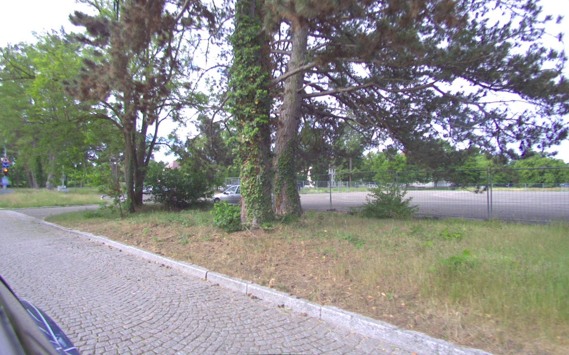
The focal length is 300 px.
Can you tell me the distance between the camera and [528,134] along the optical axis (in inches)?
328

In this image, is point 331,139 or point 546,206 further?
point 546,206

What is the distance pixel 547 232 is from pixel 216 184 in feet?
45.2

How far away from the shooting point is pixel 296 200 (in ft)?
30.7

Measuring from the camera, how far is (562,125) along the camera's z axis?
24.6 feet

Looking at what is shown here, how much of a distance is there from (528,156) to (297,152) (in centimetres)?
665

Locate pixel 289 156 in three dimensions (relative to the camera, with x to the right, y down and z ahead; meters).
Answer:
(0.29, -0.64, 9.67)

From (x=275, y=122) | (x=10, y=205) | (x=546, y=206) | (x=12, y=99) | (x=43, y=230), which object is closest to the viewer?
(x=275, y=122)

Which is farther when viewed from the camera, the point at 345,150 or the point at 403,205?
the point at 345,150

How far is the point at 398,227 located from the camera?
26.5 ft

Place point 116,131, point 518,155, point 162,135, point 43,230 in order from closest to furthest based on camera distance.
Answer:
point 518,155, point 43,230, point 116,131, point 162,135

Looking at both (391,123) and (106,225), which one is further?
(391,123)

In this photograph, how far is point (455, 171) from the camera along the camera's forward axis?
10660mm

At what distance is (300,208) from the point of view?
9.40 metres

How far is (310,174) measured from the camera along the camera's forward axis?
661 inches

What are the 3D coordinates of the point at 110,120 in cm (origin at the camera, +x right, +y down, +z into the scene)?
(-849, -275, 1483)

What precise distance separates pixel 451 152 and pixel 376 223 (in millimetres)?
3754

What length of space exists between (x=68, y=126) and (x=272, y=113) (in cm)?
1114

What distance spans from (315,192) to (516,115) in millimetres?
9963

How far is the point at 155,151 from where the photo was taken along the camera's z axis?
723 inches

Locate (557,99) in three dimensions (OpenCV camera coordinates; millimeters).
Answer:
(6459, -1756, 6890)

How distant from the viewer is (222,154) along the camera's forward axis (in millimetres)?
14350

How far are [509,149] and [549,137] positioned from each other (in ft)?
3.34
